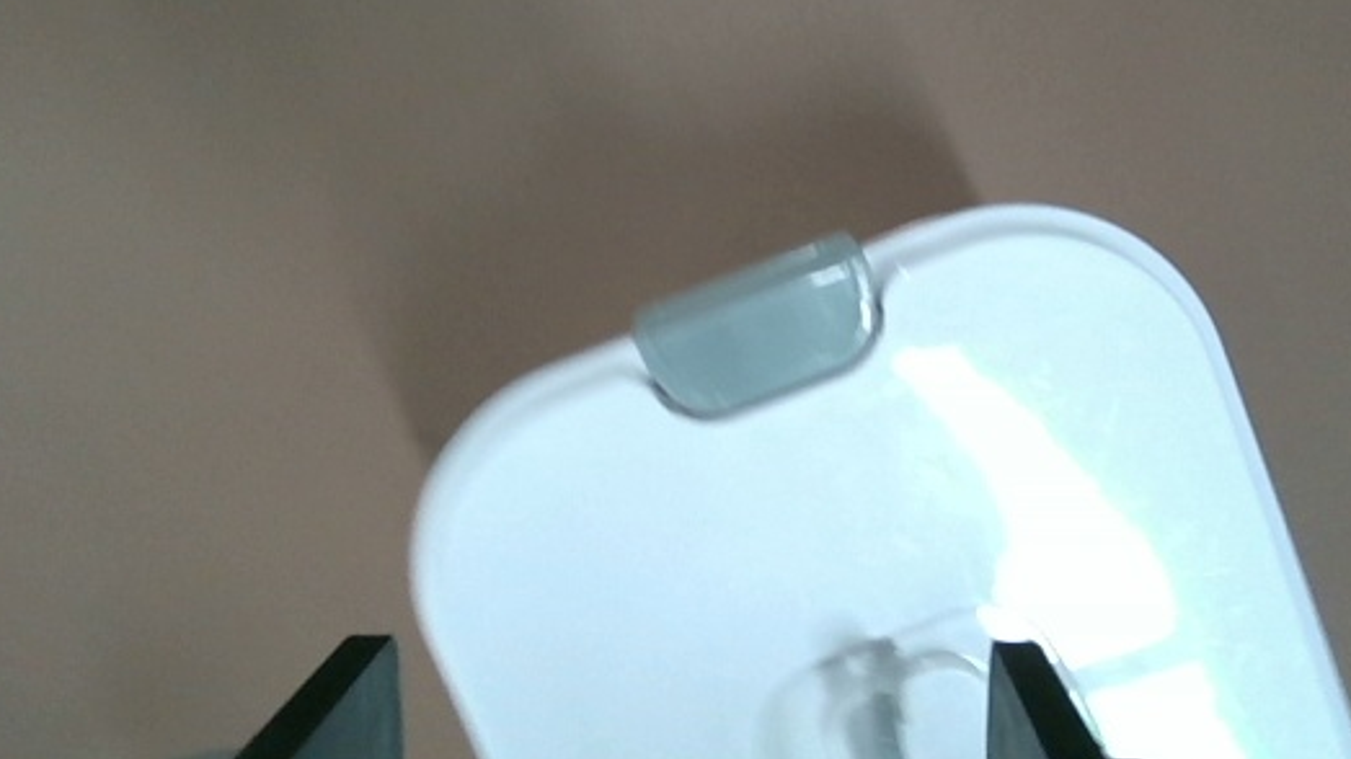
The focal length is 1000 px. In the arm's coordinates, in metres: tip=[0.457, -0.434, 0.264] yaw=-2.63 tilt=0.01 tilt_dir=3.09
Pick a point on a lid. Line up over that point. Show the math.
Lid: pixel (729, 551)
Where the gripper would land: (718, 502)
Error right in the picture ≈ 0.002 m
Error up in the picture ≈ -0.014 m
Picture right, in the arm's axes = (cos(yaw), sin(yaw)) = (cos(-2.63), sin(-2.63)) = (-0.872, -0.490)
Picture up, in the arm's axes = (-sin(yaw), cos(yaw)) = (0.490, -0.872)
Move = error right · picture right + error up · picture up = 0.002 · (-0.872, -0.490) + (-0.014) · (0.490, -0.872) = (-0.009, 0.011) m
Goal = tip + move = (0.457, -0.434) + (-0.009, 0.011) = (0.448, -0.423) m
Length of the move = √((-0.009)² + 0.011²) = 0.014 m
Lined up before the move (within 0.02 m)? 0.014 < 0.02, so yes
